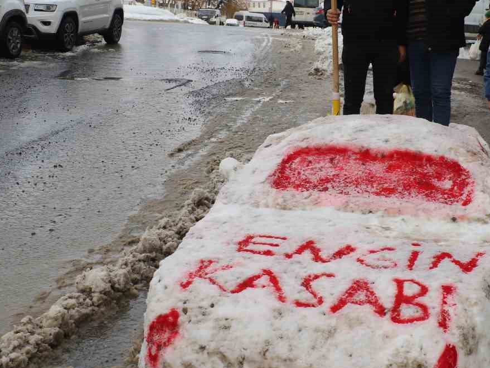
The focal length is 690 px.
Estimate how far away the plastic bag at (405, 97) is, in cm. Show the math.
Edge pixels: (402, 83), (402, 115)
True size ≈ 30.0 cm
Size in pixels = 115 − 83 = 32 px
Distance from the camera = focal length × true size / size in pixels = 690 × 30.0 / 32 = 646.9 cm
